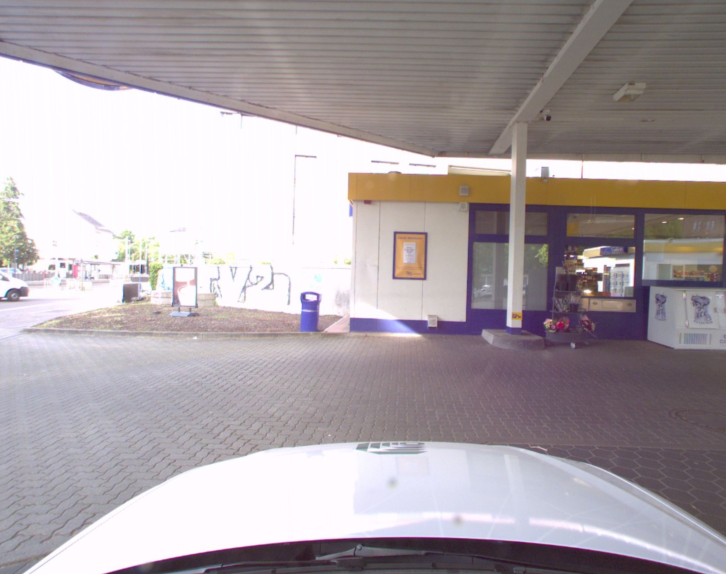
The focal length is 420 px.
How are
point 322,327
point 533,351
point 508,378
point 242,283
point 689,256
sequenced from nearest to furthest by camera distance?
point 508,378
point 533,351
point 322,327
point 689,256
point 242,283

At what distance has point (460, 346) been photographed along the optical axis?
8.06 metres

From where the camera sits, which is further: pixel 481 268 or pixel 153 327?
pixel 153 327

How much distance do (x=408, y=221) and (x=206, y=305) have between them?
12656mm

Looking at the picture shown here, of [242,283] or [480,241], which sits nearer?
[480,241]

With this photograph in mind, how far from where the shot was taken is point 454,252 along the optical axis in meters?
9.23

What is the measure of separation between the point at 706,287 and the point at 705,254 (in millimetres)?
5948

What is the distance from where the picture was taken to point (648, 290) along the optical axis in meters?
8.87

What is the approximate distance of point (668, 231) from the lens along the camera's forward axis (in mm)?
12205

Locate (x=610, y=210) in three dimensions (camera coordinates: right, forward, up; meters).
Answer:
(5.50, 8.91, 1.66)

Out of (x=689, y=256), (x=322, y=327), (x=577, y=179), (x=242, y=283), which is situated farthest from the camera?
(x=242, y=283)

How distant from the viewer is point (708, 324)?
7.85 metres

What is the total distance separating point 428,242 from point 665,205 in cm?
518

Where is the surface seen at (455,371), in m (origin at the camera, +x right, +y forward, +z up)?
(1.43, 6.36, -1.28)

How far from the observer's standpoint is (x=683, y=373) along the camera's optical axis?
617 cm

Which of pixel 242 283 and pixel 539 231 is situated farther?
pixel 242 283

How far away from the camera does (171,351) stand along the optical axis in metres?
8.44

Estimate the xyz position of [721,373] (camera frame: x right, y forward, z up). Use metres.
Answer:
(5.65, 6.26, -1.33)

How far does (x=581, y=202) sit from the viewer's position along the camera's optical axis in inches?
349

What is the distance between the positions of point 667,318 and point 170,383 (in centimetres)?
918

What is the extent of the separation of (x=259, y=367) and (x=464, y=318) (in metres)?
4.68

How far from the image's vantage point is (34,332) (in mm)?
11608

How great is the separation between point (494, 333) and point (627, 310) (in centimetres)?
327
